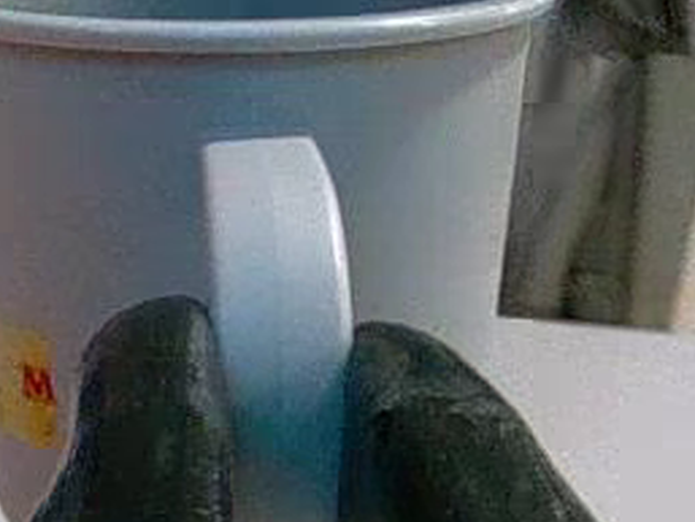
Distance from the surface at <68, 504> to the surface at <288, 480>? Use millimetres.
roughly 29 millimeters
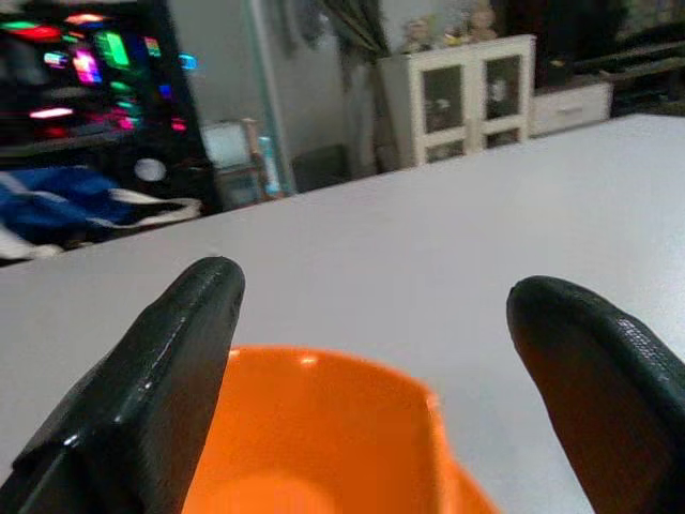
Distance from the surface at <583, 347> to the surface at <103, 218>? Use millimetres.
roughly 846 millimeters
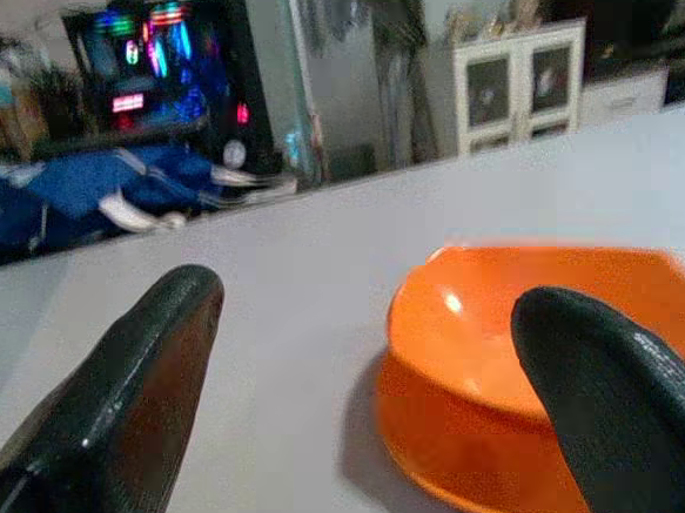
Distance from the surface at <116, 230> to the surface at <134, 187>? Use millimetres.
roughly 83 millimeters
